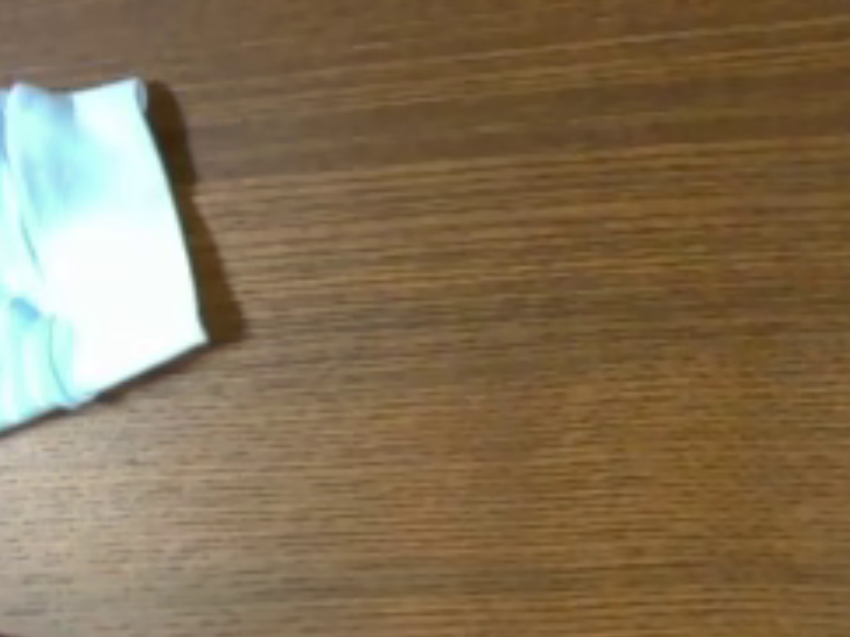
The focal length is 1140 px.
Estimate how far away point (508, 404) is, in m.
0.261
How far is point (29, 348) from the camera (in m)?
0.273
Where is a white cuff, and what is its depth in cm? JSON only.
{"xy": [82, 148], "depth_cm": 27.1}
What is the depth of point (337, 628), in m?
0.265
